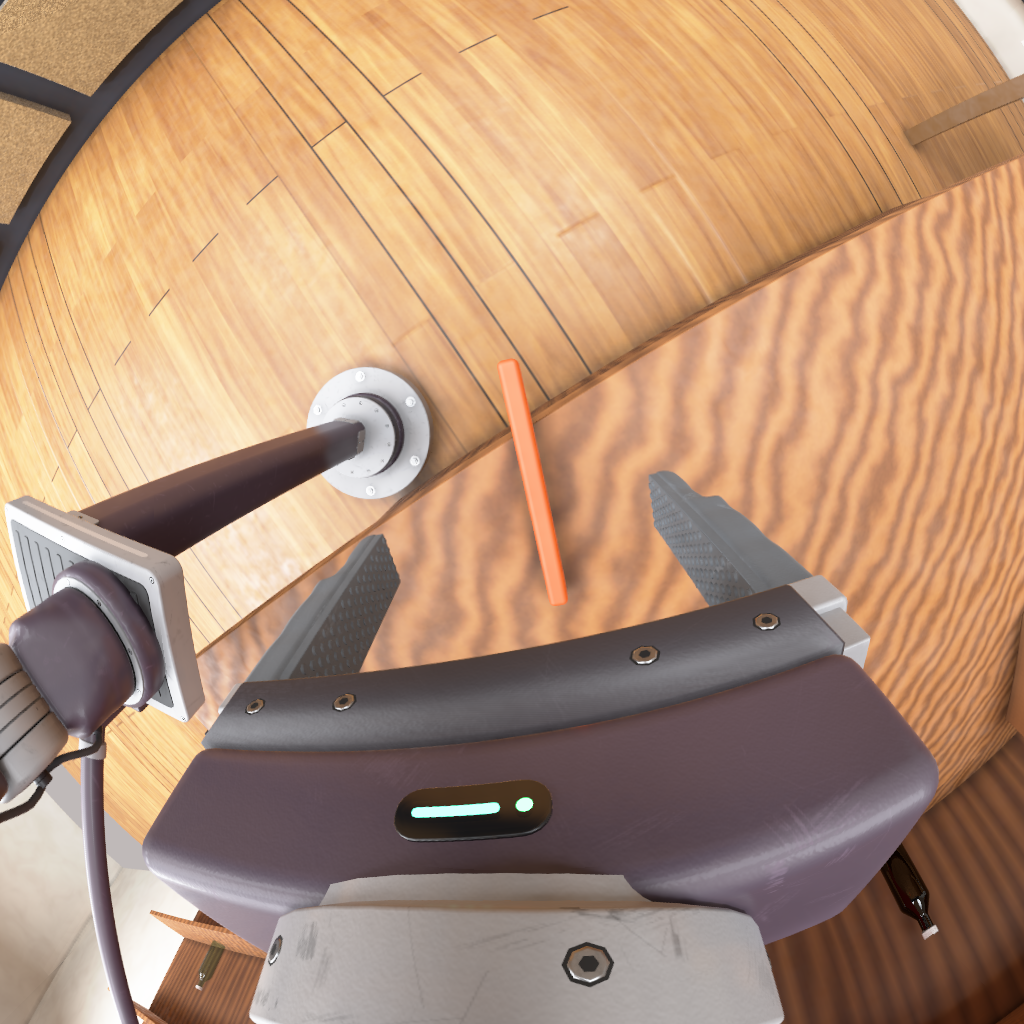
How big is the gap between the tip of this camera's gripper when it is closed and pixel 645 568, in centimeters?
19.3

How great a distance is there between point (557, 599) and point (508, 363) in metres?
0.170

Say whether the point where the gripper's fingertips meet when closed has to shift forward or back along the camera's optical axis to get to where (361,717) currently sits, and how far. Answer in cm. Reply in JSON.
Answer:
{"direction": "back", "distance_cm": 12.0}

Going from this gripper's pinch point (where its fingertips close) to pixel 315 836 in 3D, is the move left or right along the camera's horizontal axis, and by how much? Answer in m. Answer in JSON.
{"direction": "left", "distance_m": 0.027}

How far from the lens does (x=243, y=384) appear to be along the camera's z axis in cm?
117.3

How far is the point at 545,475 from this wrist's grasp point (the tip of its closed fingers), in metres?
0.147

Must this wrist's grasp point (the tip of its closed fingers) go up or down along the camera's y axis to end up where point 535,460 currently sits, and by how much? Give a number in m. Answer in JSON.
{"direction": "up", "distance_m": 0.042}

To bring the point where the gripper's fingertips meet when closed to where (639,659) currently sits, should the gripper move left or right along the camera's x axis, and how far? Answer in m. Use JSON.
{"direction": "right", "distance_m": 0.016}

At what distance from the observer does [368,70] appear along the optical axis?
85.7cm

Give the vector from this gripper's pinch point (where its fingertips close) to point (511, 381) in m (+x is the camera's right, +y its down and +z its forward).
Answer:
(-0.003, -0.092, 0.100)

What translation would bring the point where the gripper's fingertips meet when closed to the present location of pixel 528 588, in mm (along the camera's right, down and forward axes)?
(10, 52, 169)

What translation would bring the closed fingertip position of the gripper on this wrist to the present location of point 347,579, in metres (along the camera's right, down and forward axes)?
(-0.059, 0.015, -0.037)

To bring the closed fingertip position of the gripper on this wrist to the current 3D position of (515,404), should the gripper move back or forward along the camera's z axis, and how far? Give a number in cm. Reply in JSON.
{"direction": "forward", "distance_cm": 10.4}

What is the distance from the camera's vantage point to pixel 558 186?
976 millimetres

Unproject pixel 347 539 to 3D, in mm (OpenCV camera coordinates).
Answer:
(-492, 82, 1303)

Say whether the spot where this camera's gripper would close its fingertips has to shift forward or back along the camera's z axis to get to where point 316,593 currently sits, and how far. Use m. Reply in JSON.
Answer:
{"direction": "back", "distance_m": 0.043}

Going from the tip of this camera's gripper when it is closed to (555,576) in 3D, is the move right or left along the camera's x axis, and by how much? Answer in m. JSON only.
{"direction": "right", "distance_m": 0.028}

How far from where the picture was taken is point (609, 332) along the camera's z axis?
109.1 centimetres

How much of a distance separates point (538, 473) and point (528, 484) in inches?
0.40
